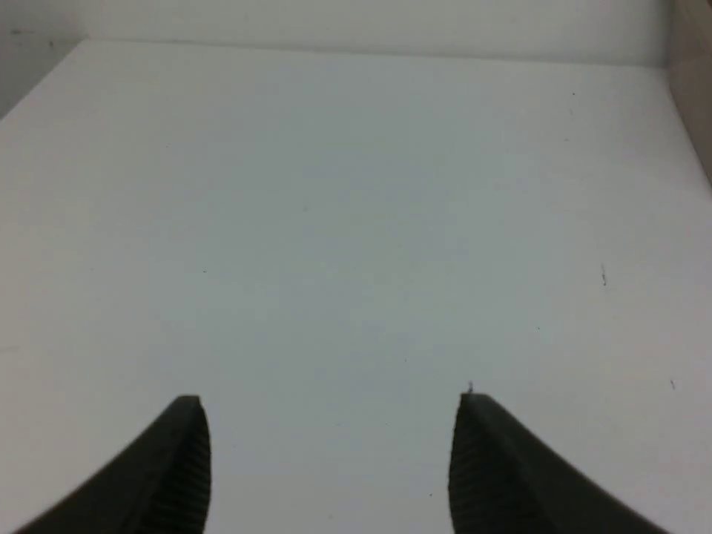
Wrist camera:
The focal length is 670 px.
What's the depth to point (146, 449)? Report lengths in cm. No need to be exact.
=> 9 centimeters
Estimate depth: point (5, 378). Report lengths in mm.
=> 279 millimeters
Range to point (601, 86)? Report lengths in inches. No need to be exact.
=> 20 inches
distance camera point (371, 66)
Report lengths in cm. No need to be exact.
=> 53 centimeters
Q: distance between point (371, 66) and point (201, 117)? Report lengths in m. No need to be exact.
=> 0.15 meters
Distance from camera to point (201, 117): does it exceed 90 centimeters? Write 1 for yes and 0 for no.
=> 0
